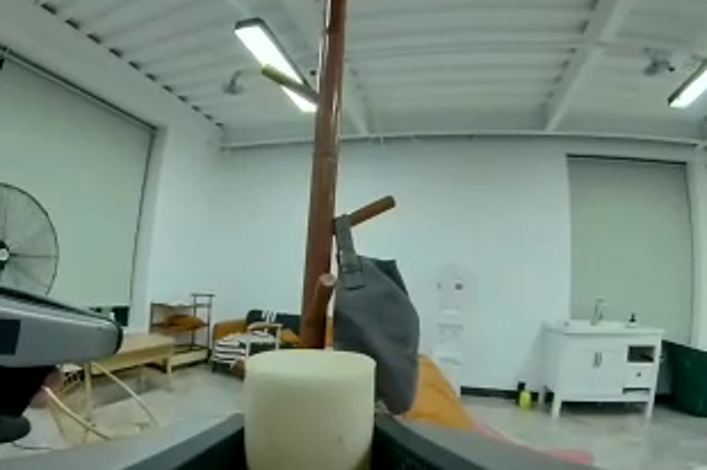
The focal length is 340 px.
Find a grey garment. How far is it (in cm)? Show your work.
Position in the image: (377, 320)
Edge pixels: (334, 315), (416, 315)
Apparent span = 416 - 334 = 82 px
Actual span ~ 9.4 cm
Depth = focal length * actual span / apparent span = 340 * 9.4 / 82 = 39.0 cm
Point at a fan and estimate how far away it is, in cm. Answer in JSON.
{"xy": [12, 236], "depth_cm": 155.5}
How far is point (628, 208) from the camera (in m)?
2.71
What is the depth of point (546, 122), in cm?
288.1
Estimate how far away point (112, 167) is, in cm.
298.2
